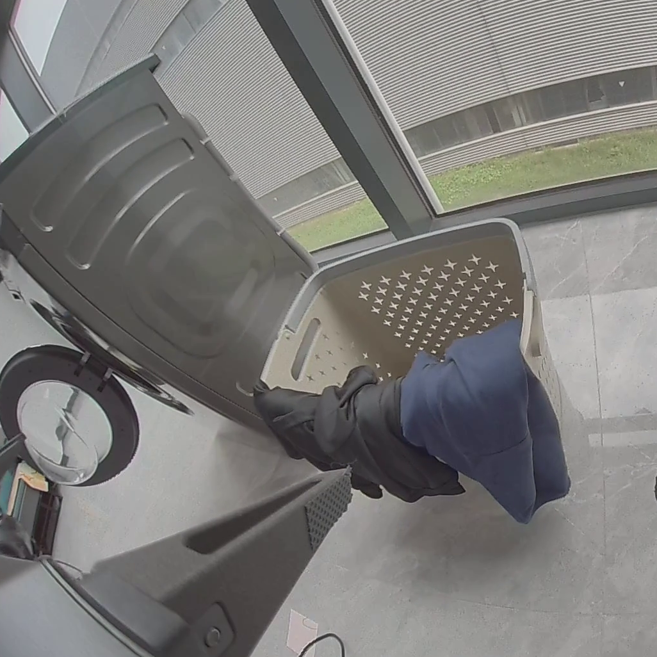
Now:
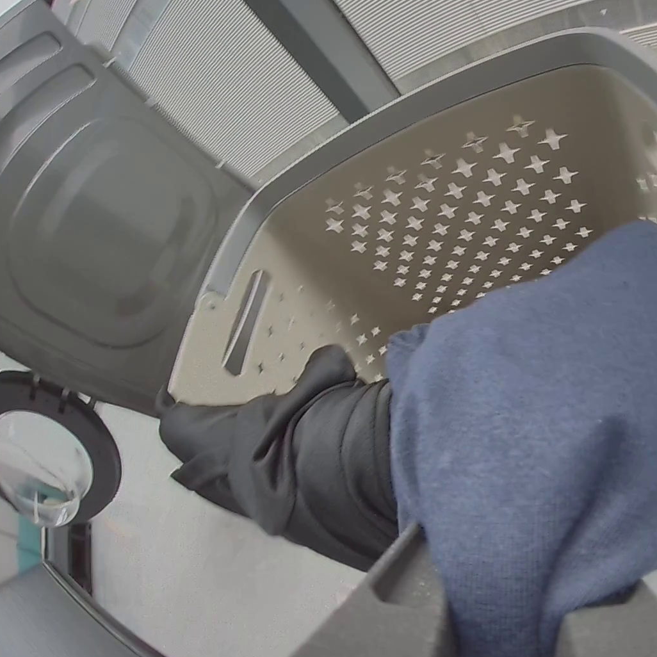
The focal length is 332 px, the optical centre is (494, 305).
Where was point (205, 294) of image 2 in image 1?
[284, 330]
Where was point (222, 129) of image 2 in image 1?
[268, 180]
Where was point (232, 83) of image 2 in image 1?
[283, 148]
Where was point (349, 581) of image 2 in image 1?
[327, 554]
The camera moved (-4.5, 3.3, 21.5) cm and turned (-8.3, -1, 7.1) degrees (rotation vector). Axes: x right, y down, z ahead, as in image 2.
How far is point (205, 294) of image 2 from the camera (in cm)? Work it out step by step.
Match in image 1: (284, 330)
Lens distortion: too large to triangulate
Depth ≈ 24.1 cm
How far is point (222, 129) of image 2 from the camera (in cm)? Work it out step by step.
Match in image 1: (268, 180)
Lens distortion: too large to triangulate
Depth ≈ 72.2 cm
